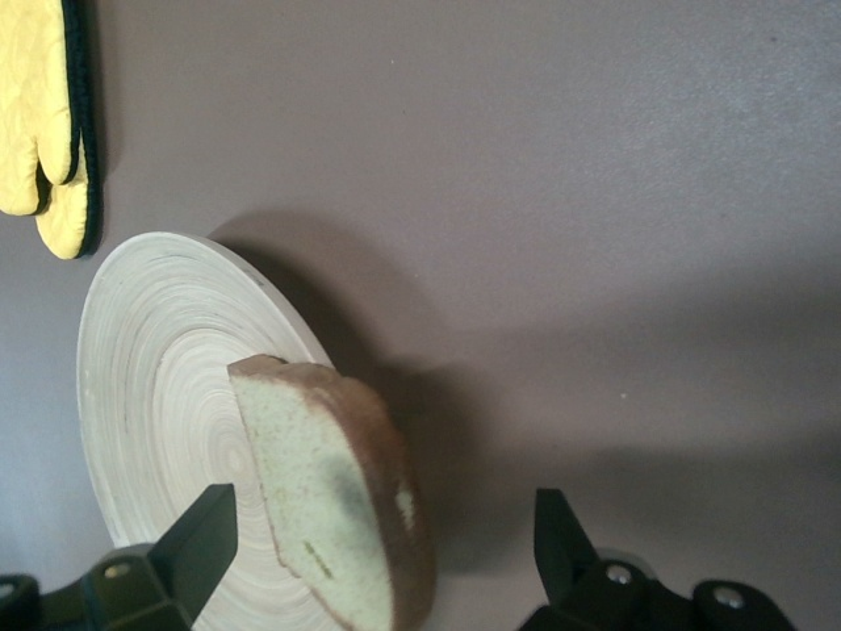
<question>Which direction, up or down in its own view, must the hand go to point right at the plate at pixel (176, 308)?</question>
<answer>up</answer>
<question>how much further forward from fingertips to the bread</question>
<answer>0.023 metres</answer>
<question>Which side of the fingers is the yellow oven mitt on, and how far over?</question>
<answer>0.264 metres left</answer>
